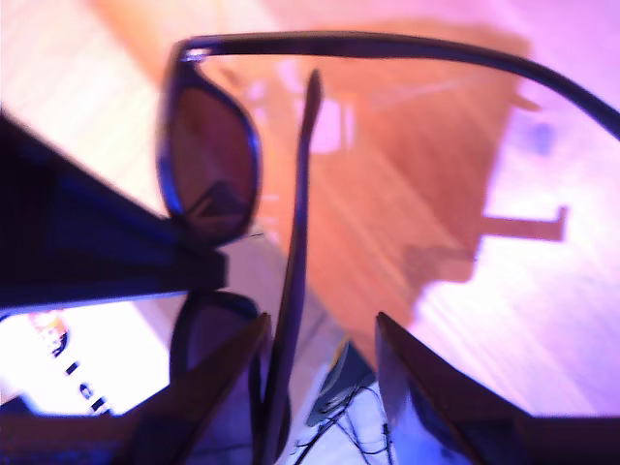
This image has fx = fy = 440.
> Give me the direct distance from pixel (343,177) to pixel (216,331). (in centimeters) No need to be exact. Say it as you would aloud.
Fourteen centimetres
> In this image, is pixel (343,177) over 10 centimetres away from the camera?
Yes
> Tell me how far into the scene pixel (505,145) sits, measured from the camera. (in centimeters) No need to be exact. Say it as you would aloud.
Twenty-three centimetres
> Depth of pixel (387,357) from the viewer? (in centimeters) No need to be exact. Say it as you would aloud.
Eleven centimetres
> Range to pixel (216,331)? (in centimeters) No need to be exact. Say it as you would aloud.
Fourteen centimetres
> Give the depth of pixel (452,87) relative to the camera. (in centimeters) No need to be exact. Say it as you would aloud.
Twenty-three centimetres
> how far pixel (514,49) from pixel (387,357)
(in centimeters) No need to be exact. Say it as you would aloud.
Eighteen centimetres
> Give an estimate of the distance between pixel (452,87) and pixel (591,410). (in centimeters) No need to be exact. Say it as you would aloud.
Nineteen centimetres
